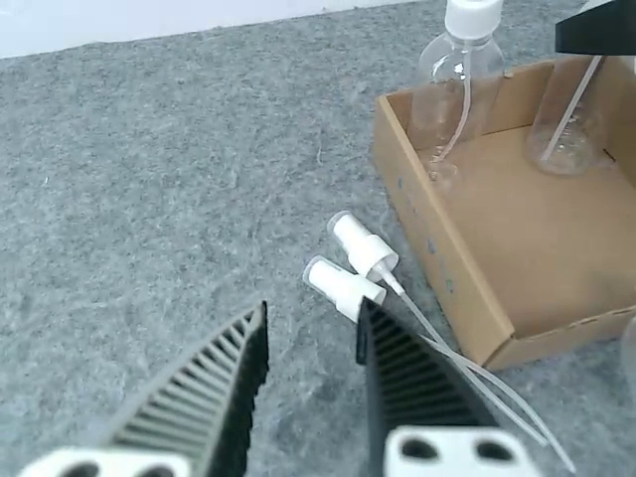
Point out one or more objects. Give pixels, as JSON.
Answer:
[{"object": "loose spray tops", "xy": [354, 291]}]

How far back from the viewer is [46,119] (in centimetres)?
36.4

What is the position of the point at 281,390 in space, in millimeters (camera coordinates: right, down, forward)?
(-18, 75, 227)

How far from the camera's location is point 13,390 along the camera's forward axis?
0.776ft

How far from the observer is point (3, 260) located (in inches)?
11.25

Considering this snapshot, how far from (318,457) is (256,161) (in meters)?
0.196

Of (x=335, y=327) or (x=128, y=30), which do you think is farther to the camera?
(x=128, y=30)

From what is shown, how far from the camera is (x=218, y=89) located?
1.208 ft

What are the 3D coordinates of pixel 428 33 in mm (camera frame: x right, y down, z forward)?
(97, -182, 393)

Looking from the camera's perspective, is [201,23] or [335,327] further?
[201,23]

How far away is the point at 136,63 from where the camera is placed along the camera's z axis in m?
0.393

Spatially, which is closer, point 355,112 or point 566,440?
point 566,440

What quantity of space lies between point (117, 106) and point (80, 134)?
3.7cm

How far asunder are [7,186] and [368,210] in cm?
26.1

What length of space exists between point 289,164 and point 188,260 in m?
0.097

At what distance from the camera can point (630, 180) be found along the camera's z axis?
292 millimetres

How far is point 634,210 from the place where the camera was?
283 mm

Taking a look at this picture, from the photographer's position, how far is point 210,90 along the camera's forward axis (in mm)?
368
